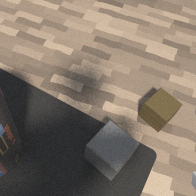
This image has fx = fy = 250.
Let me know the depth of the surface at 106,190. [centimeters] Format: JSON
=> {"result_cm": 27.2}
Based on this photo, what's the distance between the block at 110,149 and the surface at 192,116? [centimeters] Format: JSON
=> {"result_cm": 14.1}
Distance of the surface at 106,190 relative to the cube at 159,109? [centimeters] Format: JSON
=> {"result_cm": 11.0}
